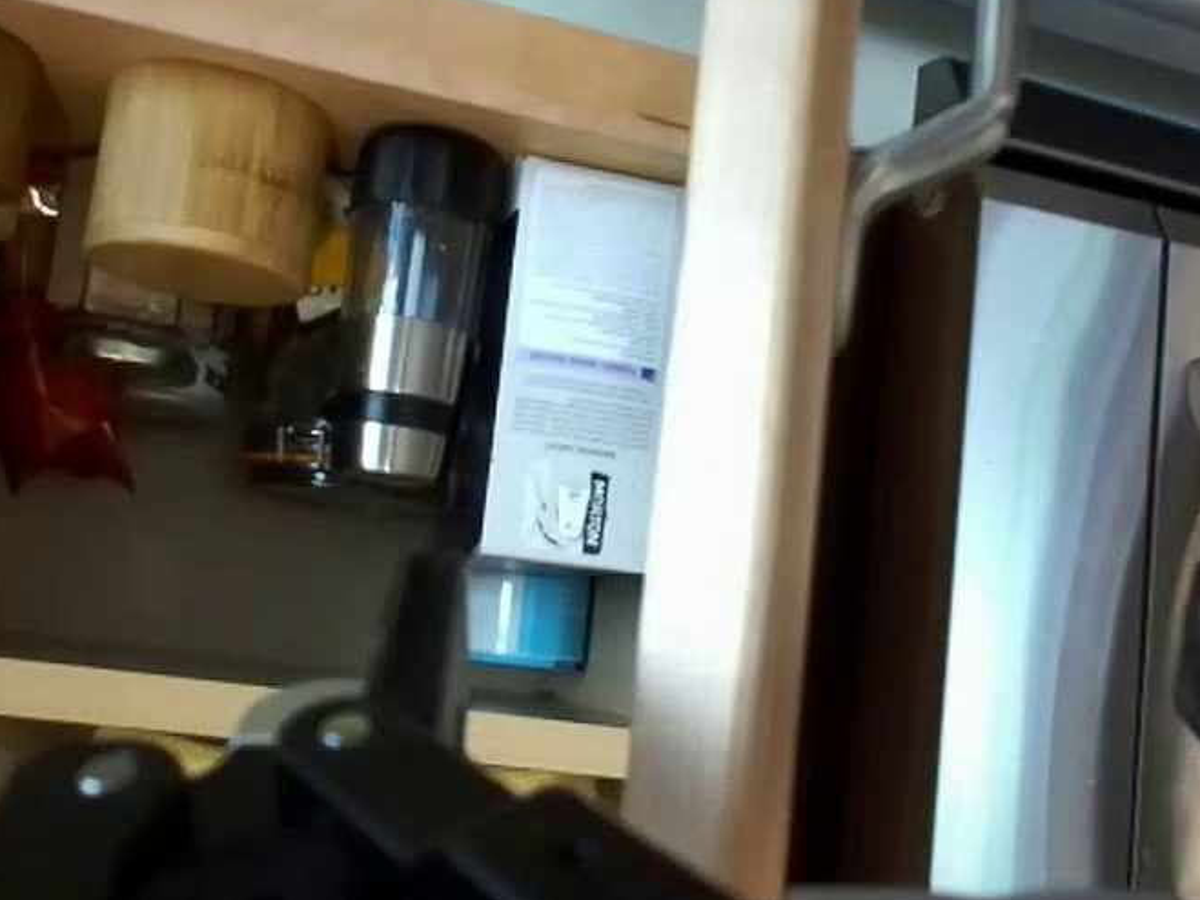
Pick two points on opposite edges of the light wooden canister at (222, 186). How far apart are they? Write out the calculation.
Real span ≈ 8.2 cm
Opposite edges: (98, 164), (317, 203)
Span in pixels = √((317 − 98)² + (203 − 164)²) = 222 px
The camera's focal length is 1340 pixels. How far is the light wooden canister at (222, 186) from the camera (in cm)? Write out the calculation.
Depth = focal length × real span / span in pixels = 1340 × 8.2 / 222 = 49.5 cm
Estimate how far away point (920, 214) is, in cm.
46.2
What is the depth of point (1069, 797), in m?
0.430
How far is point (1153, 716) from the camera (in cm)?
44.0
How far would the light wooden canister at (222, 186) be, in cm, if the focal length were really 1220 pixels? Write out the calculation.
Depth = focal length × real span / span in pixels = 1220 × 8.2 / 222 = 45.1 cm
